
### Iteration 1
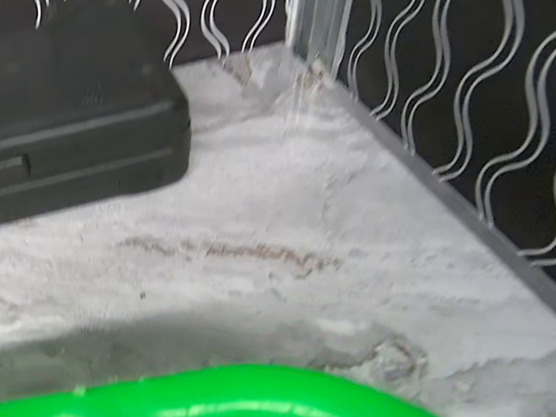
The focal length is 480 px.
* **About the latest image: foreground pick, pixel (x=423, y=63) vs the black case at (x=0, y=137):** the black case at (x=0, y=137)

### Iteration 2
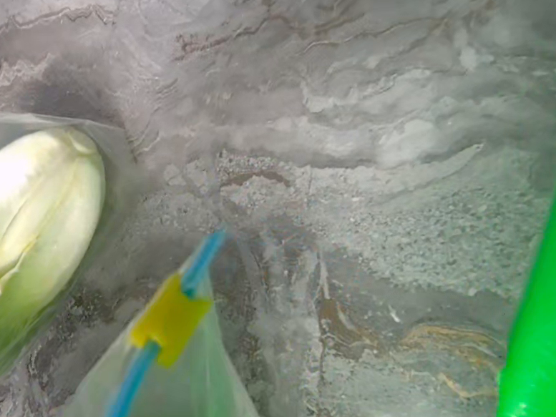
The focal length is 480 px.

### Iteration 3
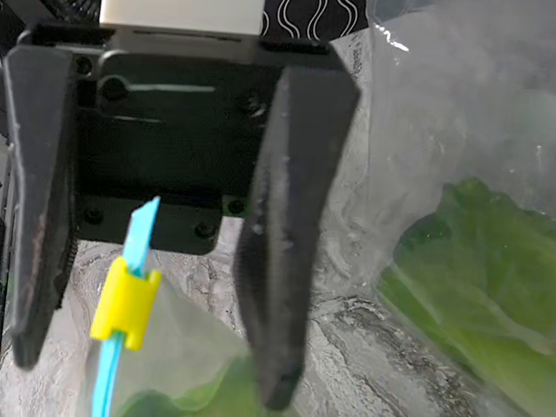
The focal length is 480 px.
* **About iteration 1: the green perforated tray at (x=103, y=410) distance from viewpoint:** 11.2 centimeters
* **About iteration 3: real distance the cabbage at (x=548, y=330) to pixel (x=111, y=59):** 30.6 centimeters
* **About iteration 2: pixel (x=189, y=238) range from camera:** 29.6 centimeters
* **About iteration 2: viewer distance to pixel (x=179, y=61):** 29.2 centimeters
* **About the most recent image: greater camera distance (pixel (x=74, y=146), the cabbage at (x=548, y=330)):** the cabbage at (x=548, y=330)
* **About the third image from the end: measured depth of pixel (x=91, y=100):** 27.7 centimeters
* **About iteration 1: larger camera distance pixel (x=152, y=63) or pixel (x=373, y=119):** pixel (x=373, y=119)
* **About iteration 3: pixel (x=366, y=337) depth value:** 43.8 centimeters
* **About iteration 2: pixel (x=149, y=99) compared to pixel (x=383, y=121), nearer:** pixel (x=383, y=121)
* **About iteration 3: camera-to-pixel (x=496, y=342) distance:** 35.5 centimeters
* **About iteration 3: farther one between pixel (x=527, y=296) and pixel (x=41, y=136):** pixel (x=527, y=296)
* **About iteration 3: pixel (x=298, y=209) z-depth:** 12.0 centimeters
